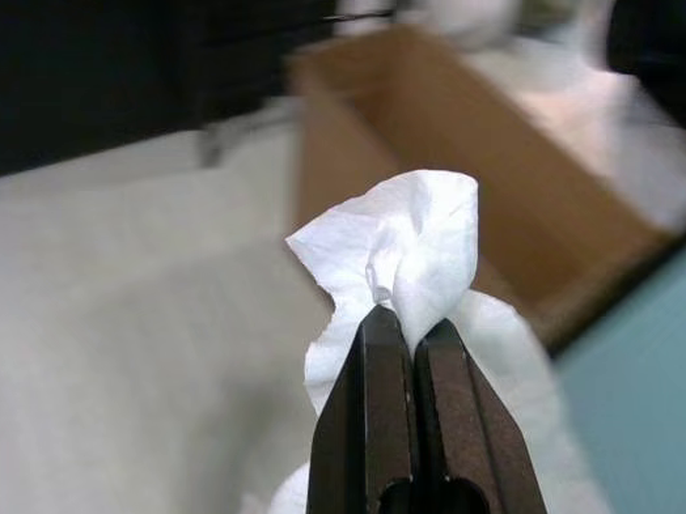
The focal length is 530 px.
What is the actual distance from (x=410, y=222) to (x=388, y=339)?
0.109ft

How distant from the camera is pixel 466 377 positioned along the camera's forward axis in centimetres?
7.9

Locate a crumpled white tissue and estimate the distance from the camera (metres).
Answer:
(399,247), 0.107 metres

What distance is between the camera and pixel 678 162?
0.737 m

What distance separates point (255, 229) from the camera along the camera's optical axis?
957mm

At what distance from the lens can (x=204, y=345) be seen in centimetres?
84.7

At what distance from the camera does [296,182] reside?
0.781 m

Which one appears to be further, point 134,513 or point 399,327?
point 134,513

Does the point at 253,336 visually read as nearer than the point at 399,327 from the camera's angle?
No

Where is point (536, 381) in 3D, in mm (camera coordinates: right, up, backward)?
(43, -27, -117)

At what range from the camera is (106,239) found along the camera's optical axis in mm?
912

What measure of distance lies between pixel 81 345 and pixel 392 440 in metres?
0.866

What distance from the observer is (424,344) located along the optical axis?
85 mm

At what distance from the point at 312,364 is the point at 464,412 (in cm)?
5.4

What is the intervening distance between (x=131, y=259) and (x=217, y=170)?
0.236 meters

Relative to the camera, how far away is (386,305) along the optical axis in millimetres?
95

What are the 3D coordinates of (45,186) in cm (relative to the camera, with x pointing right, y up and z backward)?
(-52.5, 12.5, -94.8)
